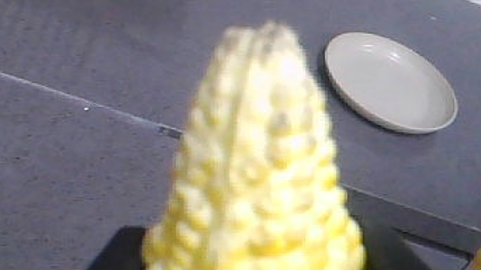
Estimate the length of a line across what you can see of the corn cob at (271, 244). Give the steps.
Actual size ≈ 3.2 cm
Opposite edges: (145, 239), (363, 249)
Size in pixels = √((363 - 145)² + (249 - 239)²) = 218 px
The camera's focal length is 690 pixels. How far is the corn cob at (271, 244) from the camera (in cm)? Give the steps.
Distance = focal length × actual size / size in pixels = 690 × 3.2 / 218 = 10.1 cm
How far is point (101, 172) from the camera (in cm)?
69.0
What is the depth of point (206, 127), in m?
0.096
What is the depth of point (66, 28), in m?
0.831
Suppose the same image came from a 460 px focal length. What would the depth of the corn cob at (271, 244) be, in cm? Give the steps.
Distance = focal length × actual size / size in pixels = 460 × 3.2 / 218 = 6.8 cm
